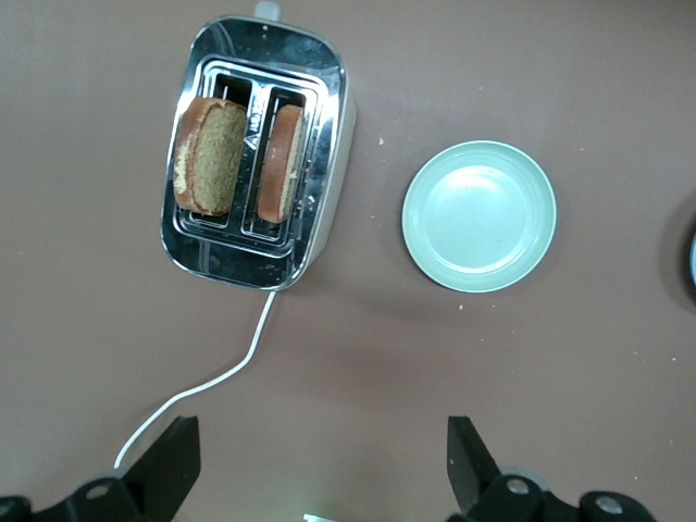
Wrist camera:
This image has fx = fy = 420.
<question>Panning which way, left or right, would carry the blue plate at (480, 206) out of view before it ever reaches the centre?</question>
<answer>Left</answer>
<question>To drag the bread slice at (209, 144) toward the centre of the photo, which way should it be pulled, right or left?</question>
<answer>Right</answer>
